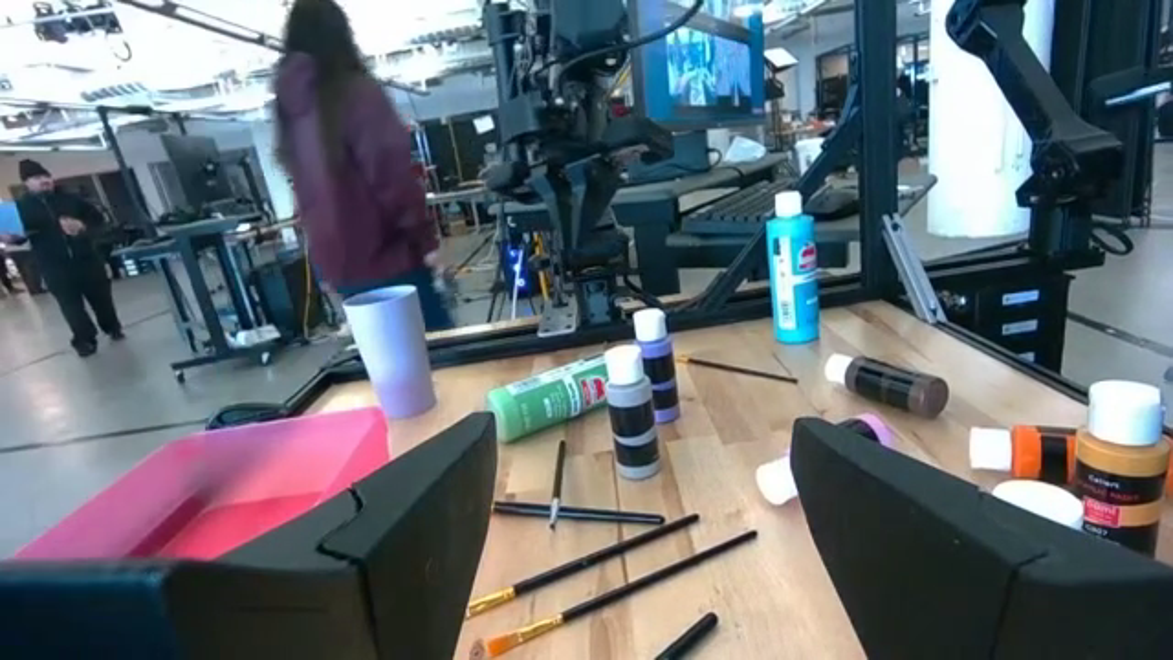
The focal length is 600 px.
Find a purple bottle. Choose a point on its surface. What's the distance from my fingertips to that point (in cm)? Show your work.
Where the fingertips would meet: at (646, 439), depth ≈ 11.0 cm
Purple bottle: at (649, 319), depth ≈ 48.8 cm
Ahead = object depth − fingertip depth = 48.8 − 11.0 = 37.8 cm
Right of the fingertips ≈ 3.7 cm
Down from the fingertips ≈ -3.2 cm
Straight-line distance = √(ahead² + right² + down²) = √(37.8² + 3.7² + (-3.2)²) = 38.1 cm
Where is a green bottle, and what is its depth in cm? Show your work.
Pixel: (556, 395)
Edges: (542, 374), (558, 423)
Apparent size = √((558 − 542)² + (423 − 374)²) = 52 px
True size ≈ 4.6 cm
Depth = focal length × true size / apparent size = 600 × 4.6 / 52 = 53.1 cm
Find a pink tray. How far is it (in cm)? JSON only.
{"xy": [233, 479], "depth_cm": 49.4}
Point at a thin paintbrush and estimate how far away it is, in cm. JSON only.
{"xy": [569, 571], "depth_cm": 35.9}
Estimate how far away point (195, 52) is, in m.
3.94
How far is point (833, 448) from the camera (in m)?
0.09
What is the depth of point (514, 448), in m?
0.51
